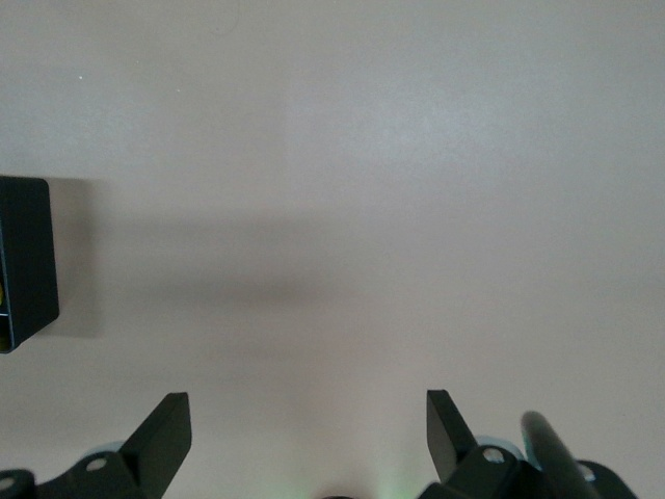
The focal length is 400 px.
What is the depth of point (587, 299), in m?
0.60
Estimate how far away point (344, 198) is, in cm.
58.4
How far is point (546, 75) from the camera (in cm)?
54.0
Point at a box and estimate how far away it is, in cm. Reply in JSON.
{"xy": [23, 261], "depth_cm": 54.0}
